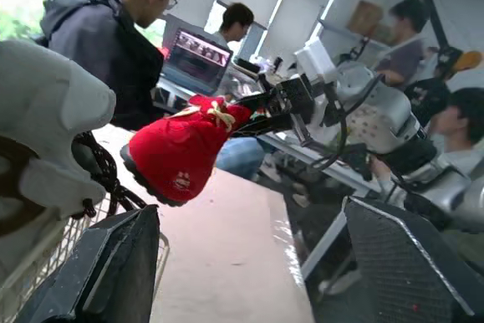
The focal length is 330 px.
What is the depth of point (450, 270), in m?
0.06
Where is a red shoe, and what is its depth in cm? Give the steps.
Position in the image: (170, 156)
Edges: (154, 122), (214, 161)
Size in pixels = sqrt((214 - 154)**2 + (161 - 122)**2) = 72 px
True size ~ 6.0 cm
Depth = focal length * true size / size in pixels = 330 * 6.0 / 72 = 27.5 cm
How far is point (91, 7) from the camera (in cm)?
90.3
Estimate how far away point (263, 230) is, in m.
0.58
